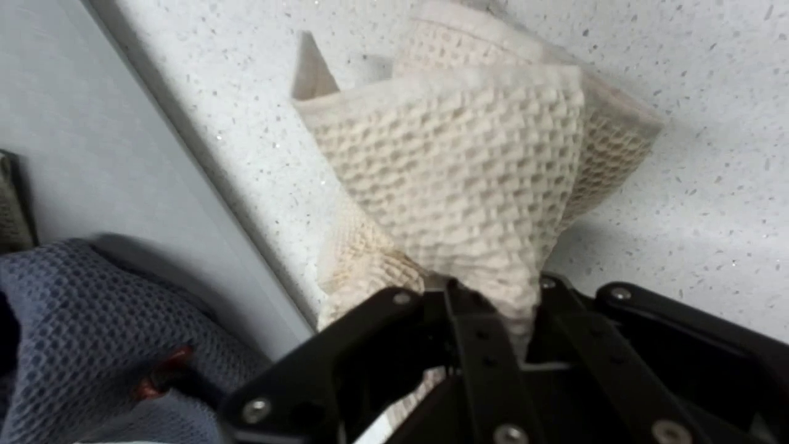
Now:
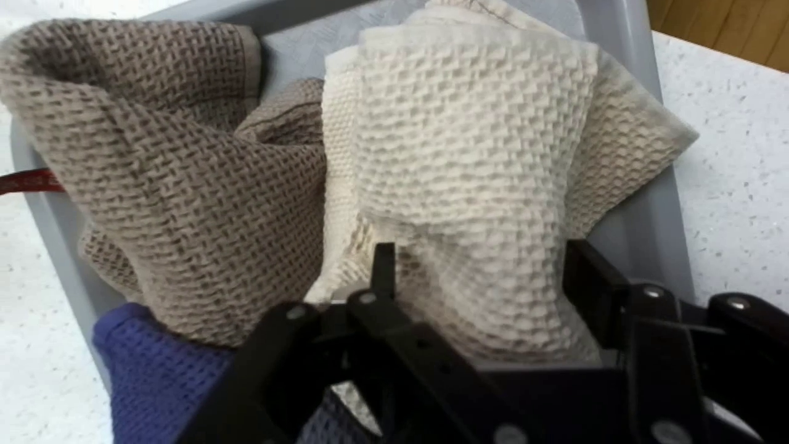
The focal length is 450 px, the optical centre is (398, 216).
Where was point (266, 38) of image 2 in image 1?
out of view
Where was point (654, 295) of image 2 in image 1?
on the gripper
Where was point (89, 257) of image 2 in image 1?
out of view
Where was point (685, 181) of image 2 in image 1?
[152, 28]
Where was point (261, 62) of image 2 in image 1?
out of view
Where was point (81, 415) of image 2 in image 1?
out of view
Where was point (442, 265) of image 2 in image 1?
out of view
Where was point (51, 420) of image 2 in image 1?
out of view
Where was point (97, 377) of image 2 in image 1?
out of view
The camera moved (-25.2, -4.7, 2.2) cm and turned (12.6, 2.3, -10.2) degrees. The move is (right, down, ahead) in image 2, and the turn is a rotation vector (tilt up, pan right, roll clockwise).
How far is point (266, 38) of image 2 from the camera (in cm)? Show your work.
Match in image 1: out of view, so can't triangulate
Estimated depth ~ 21.5 cm
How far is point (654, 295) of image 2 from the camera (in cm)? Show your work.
Match in image 1: it moves with the camera, so can't triangulate
Estimated depth ~ 12.0 cm
